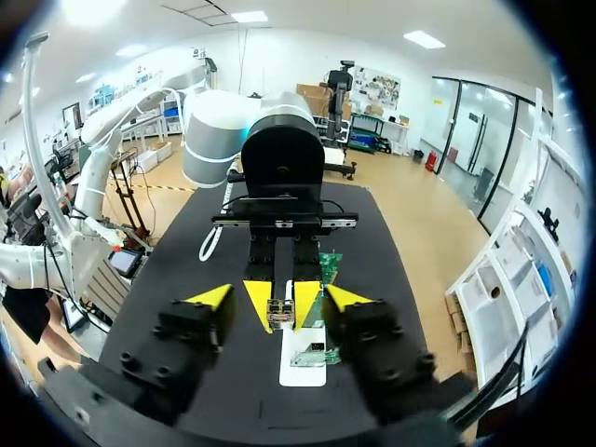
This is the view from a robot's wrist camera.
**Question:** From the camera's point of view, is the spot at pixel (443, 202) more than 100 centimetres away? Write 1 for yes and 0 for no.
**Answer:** 1

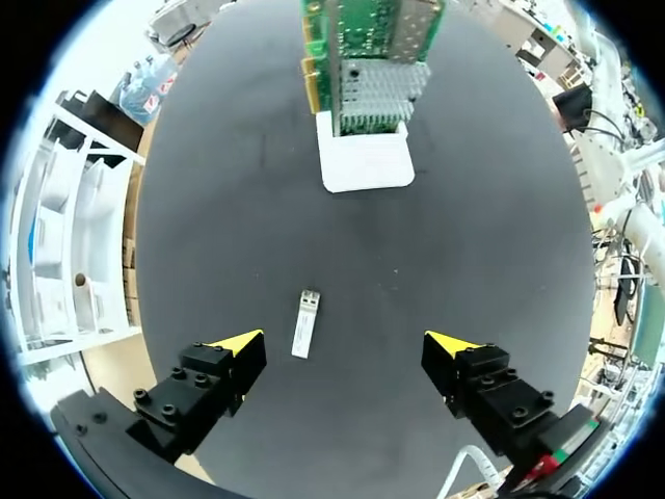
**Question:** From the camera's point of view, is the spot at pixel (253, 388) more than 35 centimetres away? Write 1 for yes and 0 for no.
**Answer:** 0

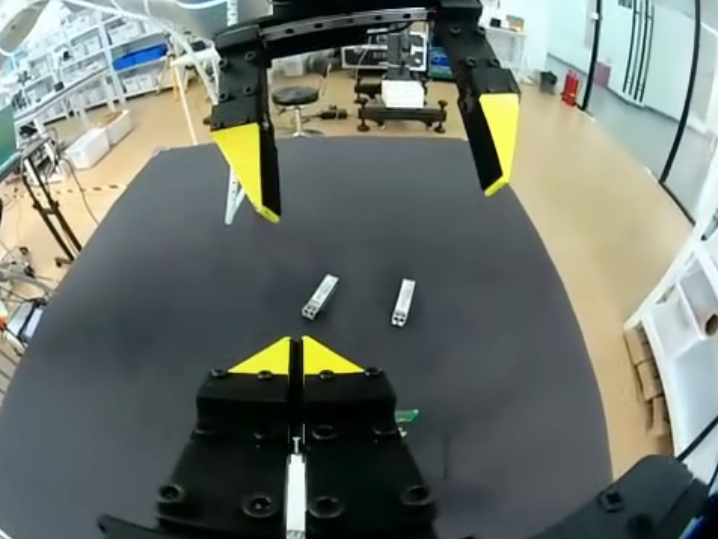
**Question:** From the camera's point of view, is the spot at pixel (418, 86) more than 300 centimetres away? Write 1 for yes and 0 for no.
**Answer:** 0

